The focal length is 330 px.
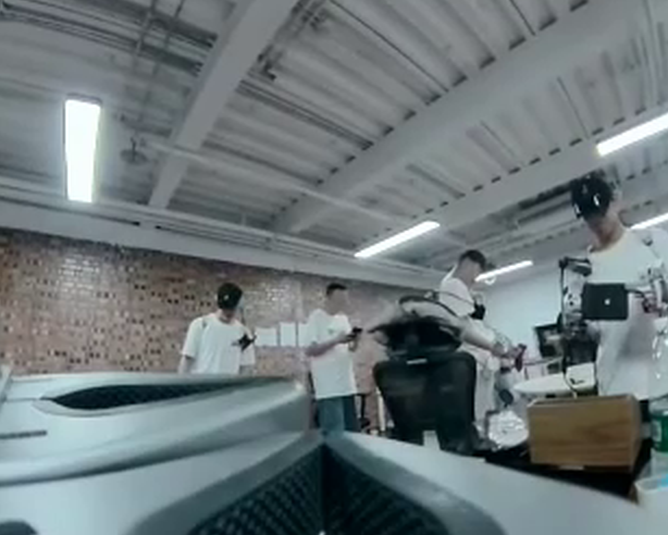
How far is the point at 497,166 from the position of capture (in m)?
3.35

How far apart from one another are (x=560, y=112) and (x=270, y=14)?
8.837ft

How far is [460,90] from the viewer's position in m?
2.20

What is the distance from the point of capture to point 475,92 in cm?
210.4

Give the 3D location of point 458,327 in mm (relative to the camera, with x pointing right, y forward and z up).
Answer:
(553, 1405, -268)

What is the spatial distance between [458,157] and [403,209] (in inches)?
45.49

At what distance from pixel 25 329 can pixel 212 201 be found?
236.5cm

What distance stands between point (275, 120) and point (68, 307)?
103.53 inches

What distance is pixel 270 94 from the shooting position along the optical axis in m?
2.22

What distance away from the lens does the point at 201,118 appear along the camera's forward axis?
1.90m

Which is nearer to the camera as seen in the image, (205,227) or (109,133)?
(109,133)

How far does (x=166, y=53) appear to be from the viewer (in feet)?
5.65

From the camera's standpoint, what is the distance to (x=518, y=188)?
3.41 metres

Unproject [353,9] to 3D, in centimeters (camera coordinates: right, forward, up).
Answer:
(12.3, 162.8, 151.7)

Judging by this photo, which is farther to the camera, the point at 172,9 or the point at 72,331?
the point at 72,331

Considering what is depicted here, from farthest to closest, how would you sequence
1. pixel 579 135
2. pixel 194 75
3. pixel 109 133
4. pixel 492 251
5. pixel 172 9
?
pixel 492 251
pixel 579 135
pixel 109 133
pixel 194 75
pixel 172 9

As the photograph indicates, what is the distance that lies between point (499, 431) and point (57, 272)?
3.68 metres

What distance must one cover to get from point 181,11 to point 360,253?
312.8 centimetres

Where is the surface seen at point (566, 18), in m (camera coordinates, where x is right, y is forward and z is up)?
(1.525, 1.554, 1.607)

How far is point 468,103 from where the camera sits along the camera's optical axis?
2.15 metres

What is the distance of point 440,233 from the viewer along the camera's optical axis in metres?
4.35

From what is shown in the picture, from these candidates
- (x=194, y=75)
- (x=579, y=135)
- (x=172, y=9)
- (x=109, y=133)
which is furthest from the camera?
(x=579, y=135)

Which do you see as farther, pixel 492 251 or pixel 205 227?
pixel 492 251
